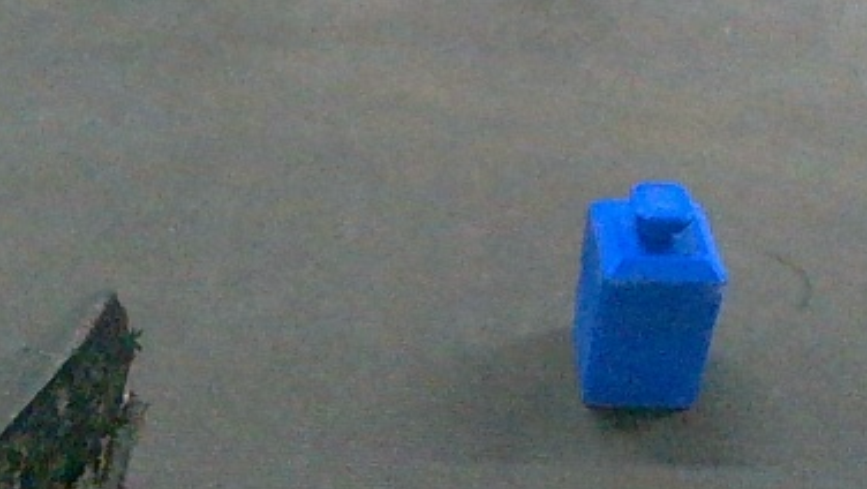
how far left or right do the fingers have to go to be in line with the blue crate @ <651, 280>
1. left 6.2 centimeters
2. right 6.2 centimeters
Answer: 2
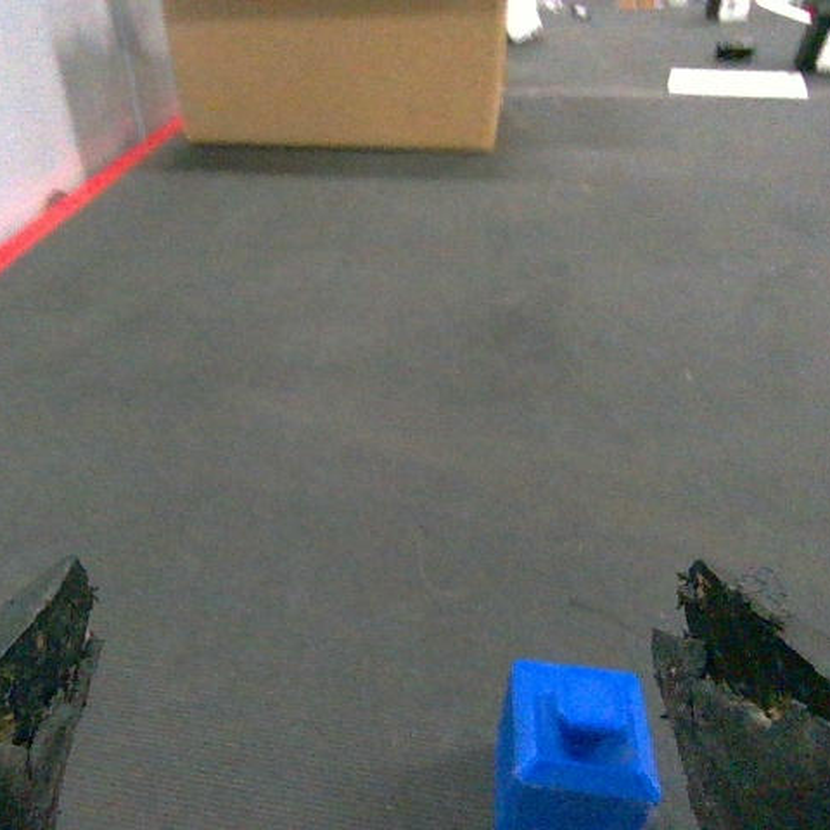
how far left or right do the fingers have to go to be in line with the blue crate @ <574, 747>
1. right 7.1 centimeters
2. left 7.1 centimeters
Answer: 1
